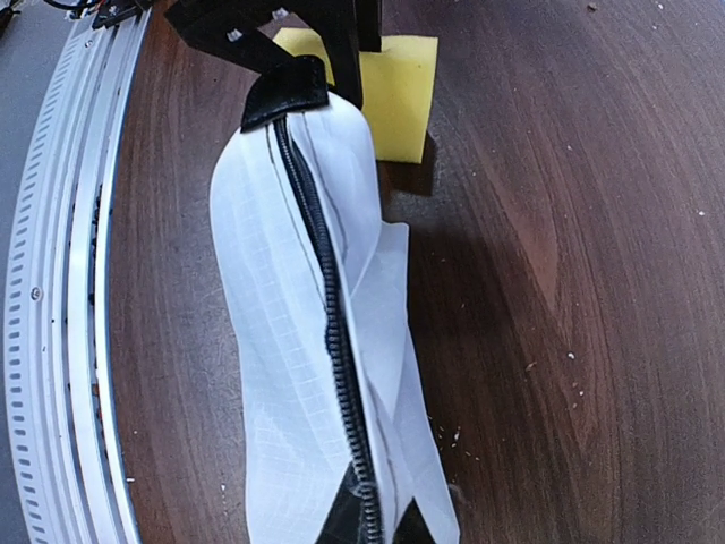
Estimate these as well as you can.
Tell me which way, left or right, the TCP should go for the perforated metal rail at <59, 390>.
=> Left, that's it.
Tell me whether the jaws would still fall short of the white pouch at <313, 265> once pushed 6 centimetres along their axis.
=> No.
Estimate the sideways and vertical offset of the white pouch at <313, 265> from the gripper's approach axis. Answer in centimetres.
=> Aligning the claw with the white pouch at <313, 265> in the end effector's frame takes 1.8 centimetres to the left and 4.4 centimetres up.
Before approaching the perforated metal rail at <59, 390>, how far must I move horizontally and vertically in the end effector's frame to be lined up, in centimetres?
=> Move 21.9 centimetres to the left and 7.1 centimetres down.
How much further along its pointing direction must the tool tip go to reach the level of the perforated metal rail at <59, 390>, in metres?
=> Approximately 0.086 metres.
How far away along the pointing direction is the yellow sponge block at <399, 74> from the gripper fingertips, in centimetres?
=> 13.2 centimetres ahead.
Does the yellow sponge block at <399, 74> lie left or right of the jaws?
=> For the yellow sponge block at <399, 74>, it's right.
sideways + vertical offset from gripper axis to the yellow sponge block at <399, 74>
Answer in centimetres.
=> In the gripper's frame, pointing the fingers straight at the yellow sponge block at <399, 74> calls for a shift of 1.3 centimetres to the right and 10.5 centimetres up.
